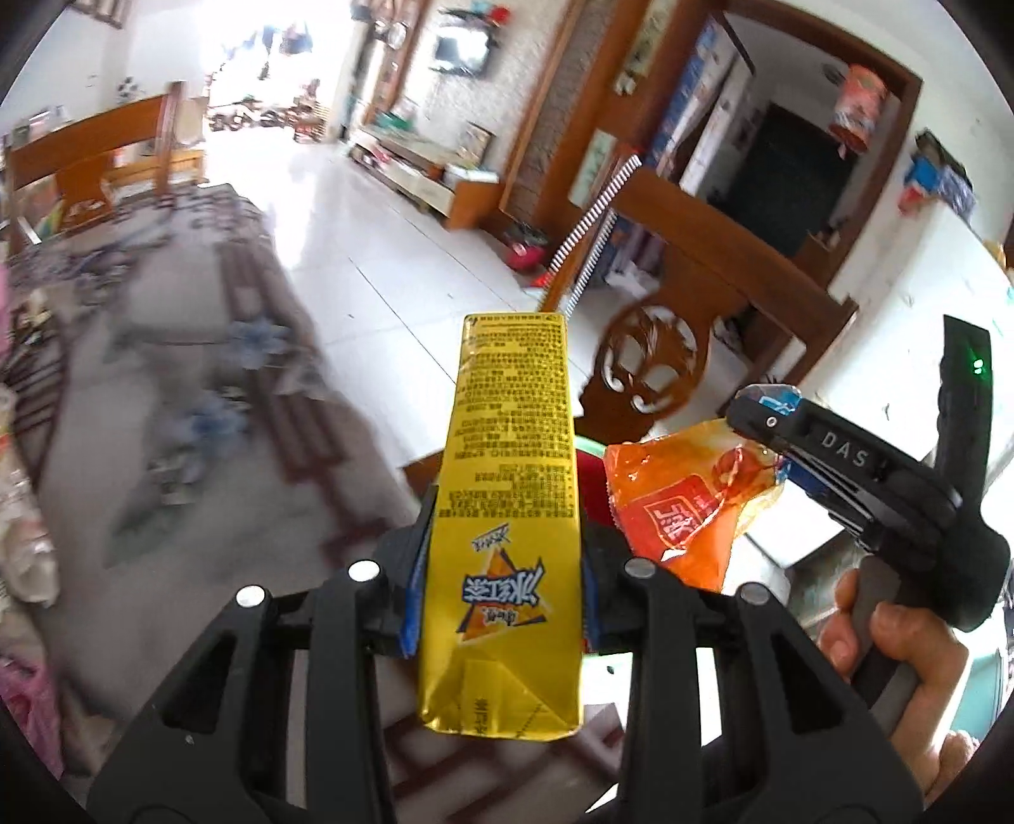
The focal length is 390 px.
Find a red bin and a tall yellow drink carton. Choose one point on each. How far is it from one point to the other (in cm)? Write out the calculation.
Red bin: pixel (592, 481), depth ~ 41.0 cm
Tall yellow drink carton: pixel (511, 444), depth ~ 10.5 cm
Gap across the image ~ 12.2 cm
Depth gap = 41.0 - 10.5 = 30.5 cm
Total distance = sqrt(gap across the image**2 + depth gap**2) = sqrt(12.2**2 + 30.5**2) = 32.8 cm
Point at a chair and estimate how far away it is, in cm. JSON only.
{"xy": [646, 374], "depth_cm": 56.1}
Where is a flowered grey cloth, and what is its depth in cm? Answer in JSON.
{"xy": [191, 412], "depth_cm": 20.8}
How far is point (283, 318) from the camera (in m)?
0.302
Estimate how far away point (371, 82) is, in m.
3.106
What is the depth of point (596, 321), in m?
2.135
